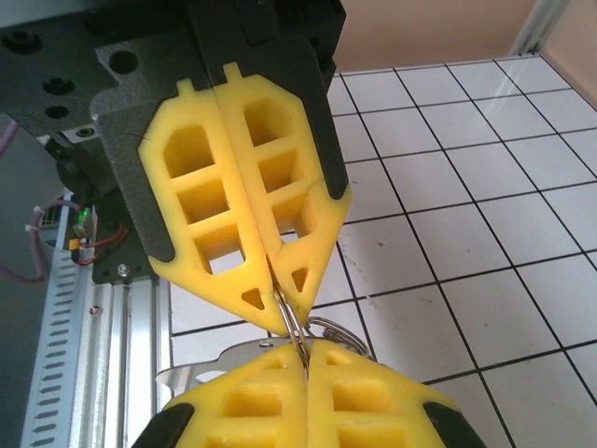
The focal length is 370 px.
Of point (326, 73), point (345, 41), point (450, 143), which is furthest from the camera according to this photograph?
point (345, 41)

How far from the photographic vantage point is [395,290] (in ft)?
1.36

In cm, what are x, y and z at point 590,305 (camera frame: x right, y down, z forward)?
(33.4, 8.9, 41.6)

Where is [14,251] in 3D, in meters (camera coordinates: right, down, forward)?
(-0.328, 0.027, 0.422)

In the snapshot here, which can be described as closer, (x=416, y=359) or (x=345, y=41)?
(x=416, y=359)

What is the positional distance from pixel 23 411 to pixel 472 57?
906 mm

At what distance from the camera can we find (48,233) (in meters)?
0.44

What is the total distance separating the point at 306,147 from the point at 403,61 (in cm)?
72.8

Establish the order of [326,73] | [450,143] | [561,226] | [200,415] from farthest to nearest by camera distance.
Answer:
1. [450,143]
2. [561,226]
3. [326,73]
4. [200,415]

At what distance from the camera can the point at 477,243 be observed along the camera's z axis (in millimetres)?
456

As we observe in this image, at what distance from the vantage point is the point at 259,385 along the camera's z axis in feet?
0.23

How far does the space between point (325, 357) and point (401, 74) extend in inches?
26.23

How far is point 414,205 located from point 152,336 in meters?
0.35

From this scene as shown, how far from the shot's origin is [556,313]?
1.342 ft

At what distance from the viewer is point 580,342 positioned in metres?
0.39

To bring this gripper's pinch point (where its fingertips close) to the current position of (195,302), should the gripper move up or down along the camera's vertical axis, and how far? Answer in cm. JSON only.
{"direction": "down", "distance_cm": 4.7}

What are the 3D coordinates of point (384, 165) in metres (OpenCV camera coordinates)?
(0.123, -0.088, 0.523)

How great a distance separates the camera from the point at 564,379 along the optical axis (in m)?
0.37

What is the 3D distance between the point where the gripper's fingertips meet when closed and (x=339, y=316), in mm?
312

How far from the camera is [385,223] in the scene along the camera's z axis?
0.47 metres

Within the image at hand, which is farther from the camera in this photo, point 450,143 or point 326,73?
point 450,143

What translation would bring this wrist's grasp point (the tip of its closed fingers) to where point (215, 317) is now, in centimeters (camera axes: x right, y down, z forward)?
(-9.0, 6.1, 29.7)

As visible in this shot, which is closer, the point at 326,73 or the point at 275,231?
the point at 275,231

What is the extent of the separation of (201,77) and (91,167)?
11.86 inches

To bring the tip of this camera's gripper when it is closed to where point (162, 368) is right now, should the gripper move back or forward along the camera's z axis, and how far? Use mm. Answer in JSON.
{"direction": "forward", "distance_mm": 266}

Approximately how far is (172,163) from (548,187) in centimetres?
57.5

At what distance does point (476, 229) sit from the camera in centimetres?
46.8
